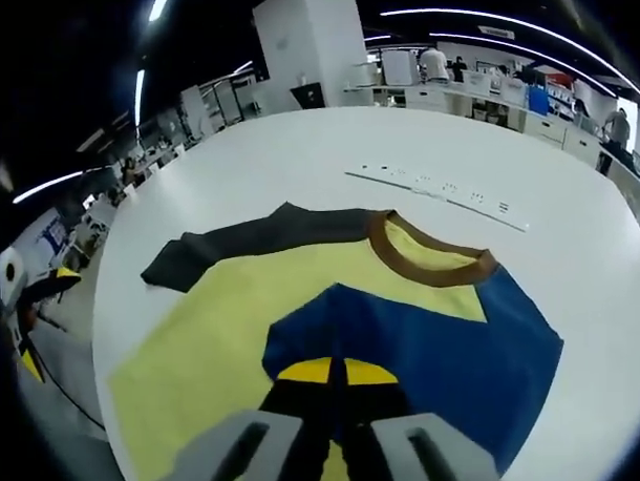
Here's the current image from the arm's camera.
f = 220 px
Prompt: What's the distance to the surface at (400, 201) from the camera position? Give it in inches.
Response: Around 10.8 in

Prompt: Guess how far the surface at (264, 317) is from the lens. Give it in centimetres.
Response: Around 18.4 cm

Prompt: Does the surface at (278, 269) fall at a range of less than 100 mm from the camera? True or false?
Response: False

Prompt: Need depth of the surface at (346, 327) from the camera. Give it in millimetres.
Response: Around 156 mm

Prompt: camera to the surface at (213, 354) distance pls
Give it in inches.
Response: Around 6.6 in

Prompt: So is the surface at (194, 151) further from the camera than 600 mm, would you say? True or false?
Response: True

